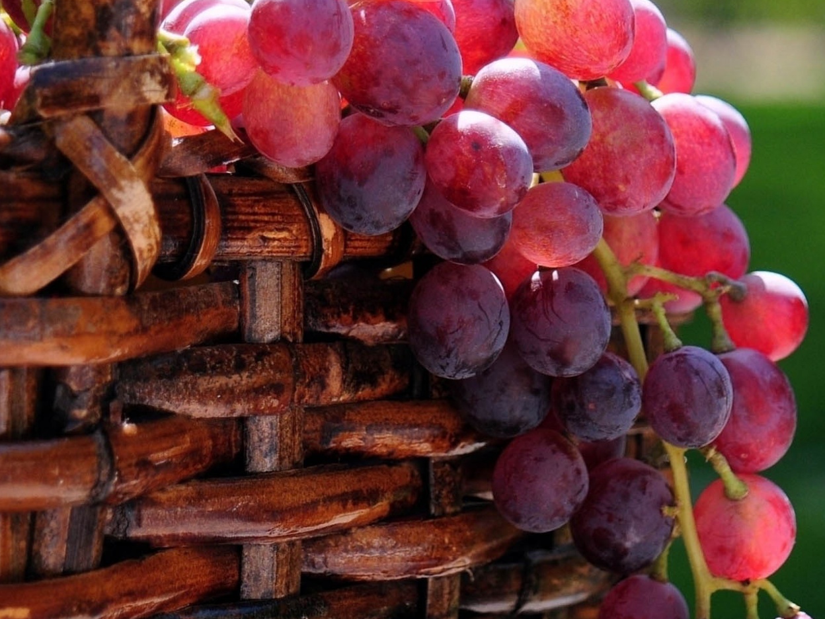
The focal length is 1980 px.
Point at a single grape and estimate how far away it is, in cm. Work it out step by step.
Pixel: (623, 153)
Opposite edges: (618, 87), (630, 213)
Size in pixels = sqrt((630 - 618)**2 + (213 - 87)**2) = 127 px
Physical size ~ 2.2 cm
Depth = focal length * physical size / size in pixels = 1980 * 2.2 / 127 = 34.3 cm
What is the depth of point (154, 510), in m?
0.31
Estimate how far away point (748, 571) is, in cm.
36.5
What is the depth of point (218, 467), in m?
0.32
